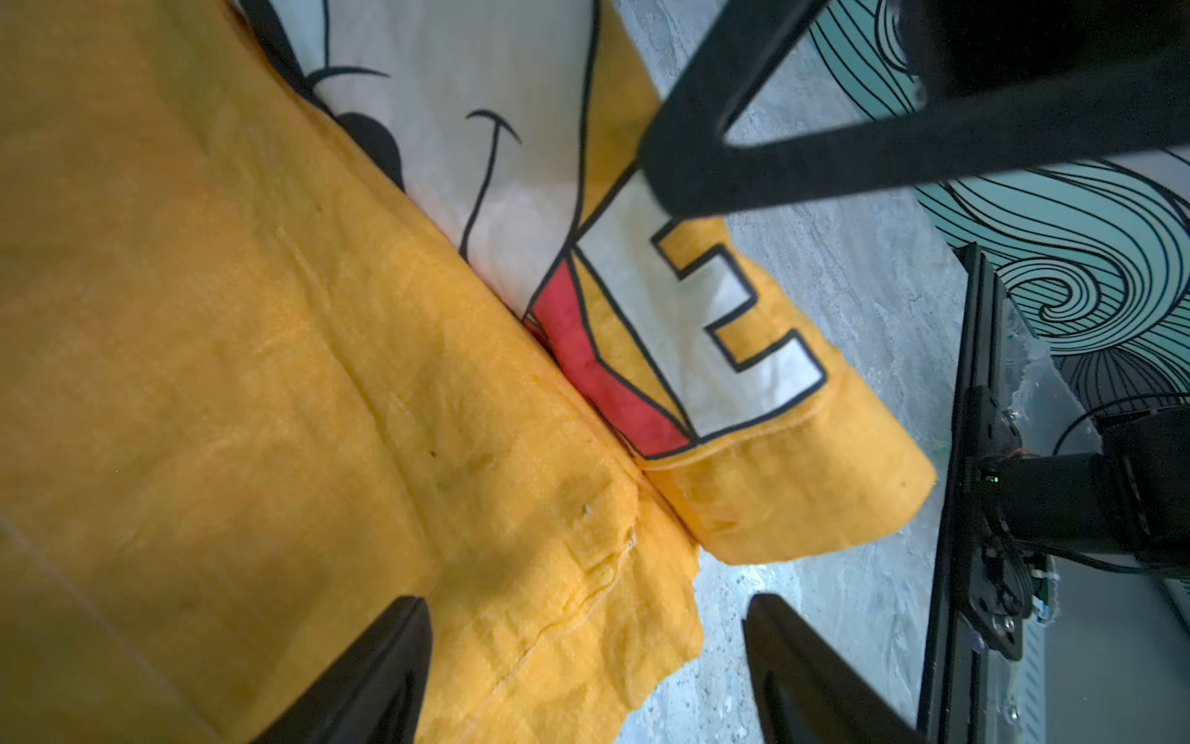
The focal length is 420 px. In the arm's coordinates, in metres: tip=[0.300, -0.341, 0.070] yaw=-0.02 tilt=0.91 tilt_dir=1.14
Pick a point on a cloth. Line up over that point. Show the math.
Cloth: at (295, 435)
Where the gripper would land: (525, 588)
Offset right in the picture ≈ -0.072 m
Offset up in the picture ≈ 0.043 m
Picture right, in the arm's axes = (cos(yaw), sin(yaw)) = (cos(-0.02), sin(-0.02)) = (1.000, -0.020)
Picture up, in the arm's axes = (-sin(yaw), cos(yaw)) = (0.020, 1.000)
Move = offset right × picture right + offset up × picture up = -0.072 × (1.000, -0.020) + 0.043 × (0.020, 1.000) = (-0.071, 0.044) m
Goal = tip + move = (0.300, -0.341) + (-0.071, 0.044) = (0.229, -0.297) m
Distance to move = √((-0.071)² + 0.044²) = 0.084 m
Lined up before the move (within 0.02 m)? 0.084 ≥ 0.02, so no
